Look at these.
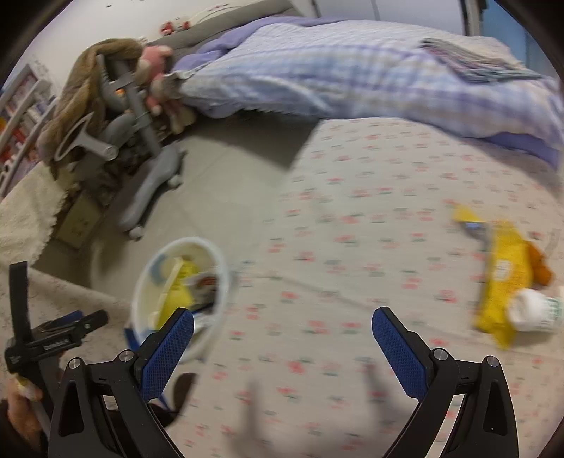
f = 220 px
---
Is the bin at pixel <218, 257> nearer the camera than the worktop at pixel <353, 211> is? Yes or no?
No.
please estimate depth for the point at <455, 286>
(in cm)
16
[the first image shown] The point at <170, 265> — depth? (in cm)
33
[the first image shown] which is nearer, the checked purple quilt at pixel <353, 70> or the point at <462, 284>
point at <462, 284>
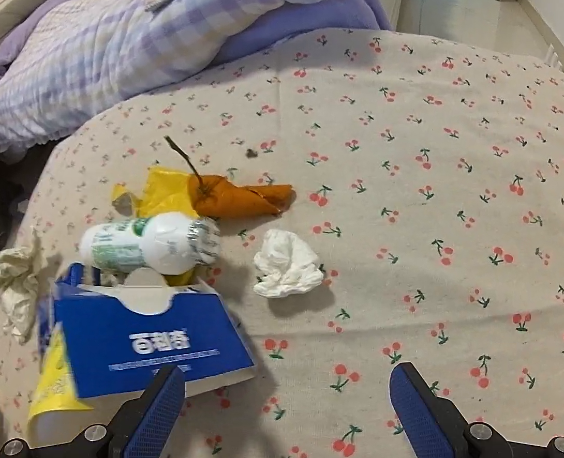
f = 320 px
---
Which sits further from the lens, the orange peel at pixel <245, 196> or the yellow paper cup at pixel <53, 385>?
orange peel
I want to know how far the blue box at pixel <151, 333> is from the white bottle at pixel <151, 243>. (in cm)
6
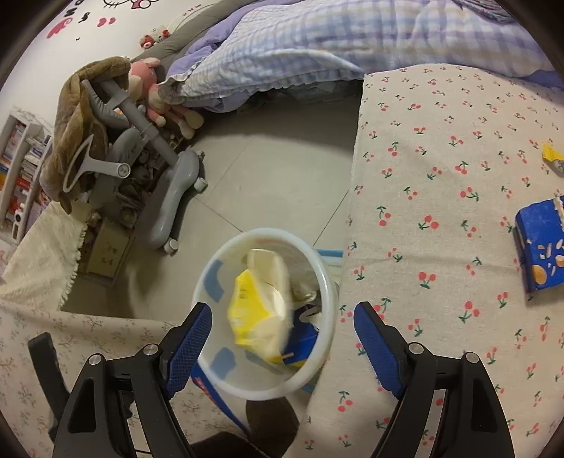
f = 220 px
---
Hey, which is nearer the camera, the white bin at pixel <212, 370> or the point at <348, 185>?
white bin at pixel <212, 370>
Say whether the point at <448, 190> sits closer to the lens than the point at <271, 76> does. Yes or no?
Yes.
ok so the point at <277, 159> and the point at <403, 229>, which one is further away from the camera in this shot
point at <277, 159>
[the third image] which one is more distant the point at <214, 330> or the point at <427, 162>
point at <214, 330>
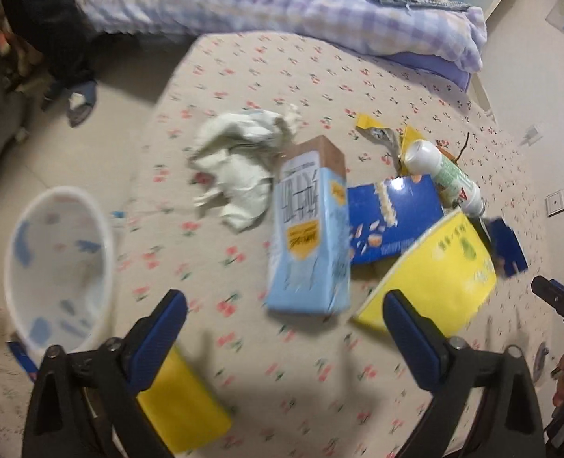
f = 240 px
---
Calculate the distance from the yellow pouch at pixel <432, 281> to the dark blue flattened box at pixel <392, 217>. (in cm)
6
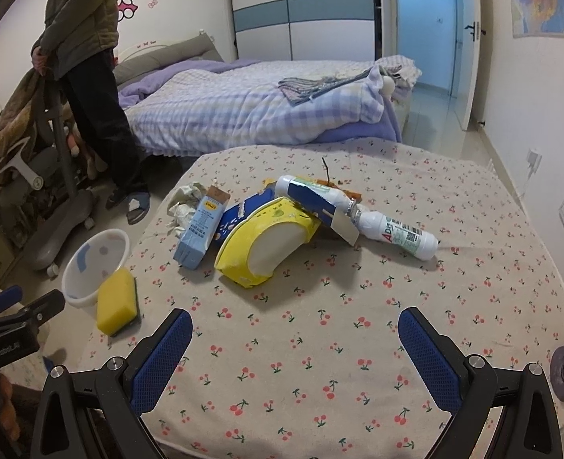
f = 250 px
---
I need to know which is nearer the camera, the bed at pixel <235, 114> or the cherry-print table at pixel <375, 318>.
cherry-print table
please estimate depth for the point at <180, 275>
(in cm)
31
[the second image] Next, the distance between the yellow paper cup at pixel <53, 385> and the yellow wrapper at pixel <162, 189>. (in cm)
16
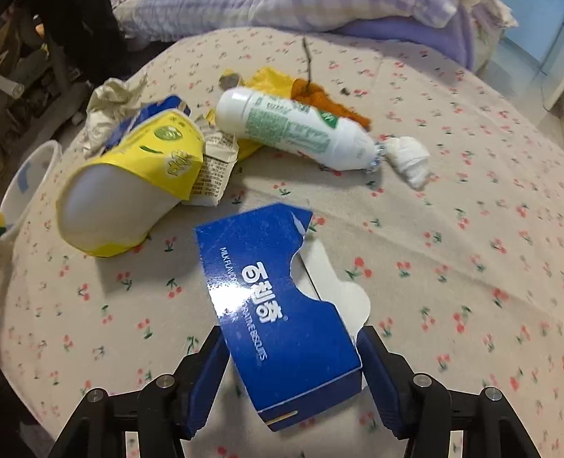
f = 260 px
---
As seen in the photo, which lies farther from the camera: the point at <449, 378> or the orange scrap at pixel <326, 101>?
orange scrap at pixel <326, 101>
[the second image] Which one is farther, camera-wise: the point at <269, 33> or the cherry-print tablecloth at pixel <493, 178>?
point at <269, 33>
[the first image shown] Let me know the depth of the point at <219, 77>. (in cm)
66
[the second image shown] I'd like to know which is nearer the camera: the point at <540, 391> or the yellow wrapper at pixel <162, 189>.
point at <540, 391>
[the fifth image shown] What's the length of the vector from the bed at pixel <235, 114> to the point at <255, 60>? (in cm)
171
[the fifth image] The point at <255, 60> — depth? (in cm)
186
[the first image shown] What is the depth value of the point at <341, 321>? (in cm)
18
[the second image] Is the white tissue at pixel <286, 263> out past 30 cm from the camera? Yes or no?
No.
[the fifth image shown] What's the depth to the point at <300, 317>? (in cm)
25
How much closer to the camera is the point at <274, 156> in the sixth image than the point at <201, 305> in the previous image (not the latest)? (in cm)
7
